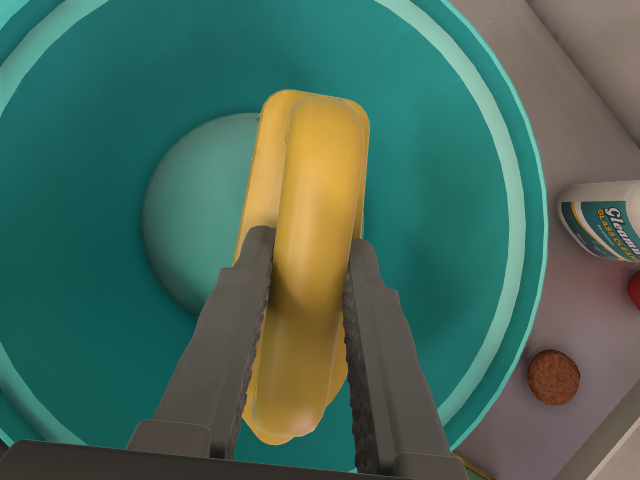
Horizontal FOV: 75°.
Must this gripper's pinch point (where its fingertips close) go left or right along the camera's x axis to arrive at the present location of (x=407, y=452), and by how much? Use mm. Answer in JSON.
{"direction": "right", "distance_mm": 20}

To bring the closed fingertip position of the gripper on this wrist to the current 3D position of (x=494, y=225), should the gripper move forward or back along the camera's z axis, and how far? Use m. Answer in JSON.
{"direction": "forward", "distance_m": 0.096}

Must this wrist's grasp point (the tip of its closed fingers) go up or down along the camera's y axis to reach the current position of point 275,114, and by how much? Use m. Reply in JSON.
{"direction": "up", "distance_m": 0.057}

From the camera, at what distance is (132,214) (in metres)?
0.407

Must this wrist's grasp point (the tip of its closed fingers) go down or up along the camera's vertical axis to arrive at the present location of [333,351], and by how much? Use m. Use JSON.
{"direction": "down", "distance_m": 0.035}

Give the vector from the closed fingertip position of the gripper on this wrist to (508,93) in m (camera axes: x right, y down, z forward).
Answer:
(0.106, -0.084, 0.059)

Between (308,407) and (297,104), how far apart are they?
0.347ft

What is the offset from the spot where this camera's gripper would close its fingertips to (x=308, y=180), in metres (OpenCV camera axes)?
(0.001, -0.024, -0.033)

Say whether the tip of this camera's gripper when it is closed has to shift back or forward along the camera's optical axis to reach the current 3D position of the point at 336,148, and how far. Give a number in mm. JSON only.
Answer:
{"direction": "back", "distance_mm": 32}

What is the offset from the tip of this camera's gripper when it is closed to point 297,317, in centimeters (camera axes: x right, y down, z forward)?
(-0.3, 2.1, -2.7)

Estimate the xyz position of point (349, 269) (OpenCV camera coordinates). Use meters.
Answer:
(0.010, 0.010, 0.144)

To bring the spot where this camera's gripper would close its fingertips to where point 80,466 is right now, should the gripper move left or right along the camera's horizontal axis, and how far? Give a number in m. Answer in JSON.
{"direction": "left", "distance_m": 0.027}

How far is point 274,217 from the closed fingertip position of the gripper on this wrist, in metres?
0.026

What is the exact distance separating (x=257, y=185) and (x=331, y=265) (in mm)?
60

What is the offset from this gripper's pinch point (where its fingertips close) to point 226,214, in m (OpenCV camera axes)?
(-0.096, -0.032, 0.281)

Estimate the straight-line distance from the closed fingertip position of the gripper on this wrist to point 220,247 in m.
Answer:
0.300

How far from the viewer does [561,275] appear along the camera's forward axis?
1.739 feet

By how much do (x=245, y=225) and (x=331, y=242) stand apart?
0.186 feet

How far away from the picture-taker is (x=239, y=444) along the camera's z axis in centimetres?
27.5

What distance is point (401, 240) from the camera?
386mm
